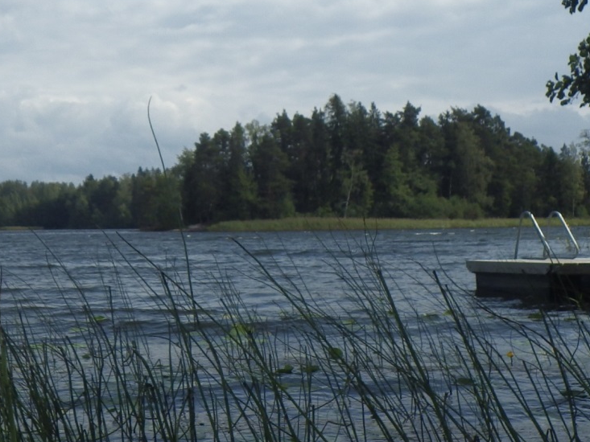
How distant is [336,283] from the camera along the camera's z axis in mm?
13654

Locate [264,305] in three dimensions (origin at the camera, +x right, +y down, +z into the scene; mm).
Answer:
(-357, 995, 10890)

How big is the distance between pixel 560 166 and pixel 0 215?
869 inches

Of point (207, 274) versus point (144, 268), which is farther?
point (144, 268)

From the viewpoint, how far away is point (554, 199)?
18.4 meters

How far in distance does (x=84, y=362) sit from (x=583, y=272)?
6460mm

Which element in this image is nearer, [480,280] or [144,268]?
[480,280]

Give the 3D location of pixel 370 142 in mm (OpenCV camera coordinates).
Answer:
(3444, -3567, 42228)

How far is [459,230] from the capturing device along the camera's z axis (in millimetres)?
55402

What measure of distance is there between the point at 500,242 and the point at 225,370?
26883mm

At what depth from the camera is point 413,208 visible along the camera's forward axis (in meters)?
12.6

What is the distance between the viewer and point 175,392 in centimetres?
346

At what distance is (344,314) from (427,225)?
40320 millimetres

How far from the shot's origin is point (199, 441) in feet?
14.8

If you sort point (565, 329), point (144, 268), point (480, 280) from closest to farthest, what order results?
point (565, 329)
point (480, 280)
point (144, 268)

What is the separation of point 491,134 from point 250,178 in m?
45.3

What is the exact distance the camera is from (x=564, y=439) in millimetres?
4336

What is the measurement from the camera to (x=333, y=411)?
4.99m

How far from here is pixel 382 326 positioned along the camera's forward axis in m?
3.41

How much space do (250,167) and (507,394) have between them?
4282cm

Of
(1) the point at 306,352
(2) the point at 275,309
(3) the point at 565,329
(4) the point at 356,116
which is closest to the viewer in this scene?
(1) the point at 306,352

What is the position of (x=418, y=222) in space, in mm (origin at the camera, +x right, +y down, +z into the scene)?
(6156, 60, 46011)

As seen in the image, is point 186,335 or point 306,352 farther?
point 306,352
